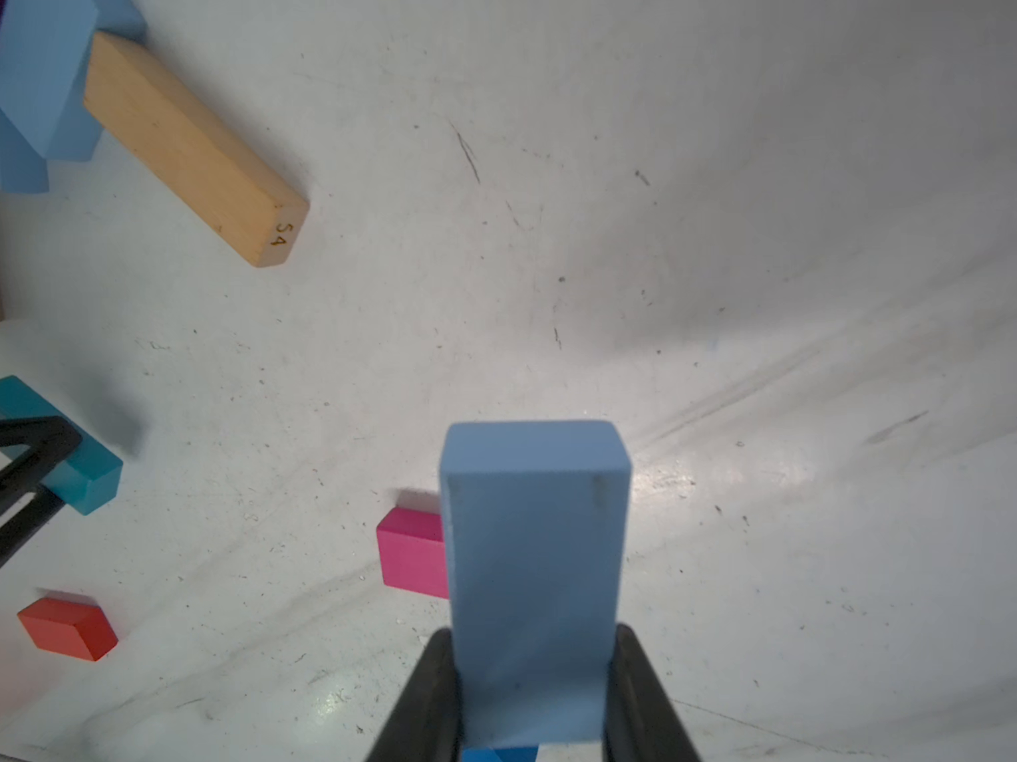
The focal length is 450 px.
the light blue block seen at (533,477) compared to the plain tan block seen at (138,101), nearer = light blue block
estimated width of the red block seen at (67,627) (centimetres) = 3.4
the red block seen at (67,627) depth (from camera) (centimetres) = 27.9
the plain tan block seen at (138,101) width (real) (centimetres) = 2.7
longest extent of the red block seen at (67,627) (centimetres) = 6.6
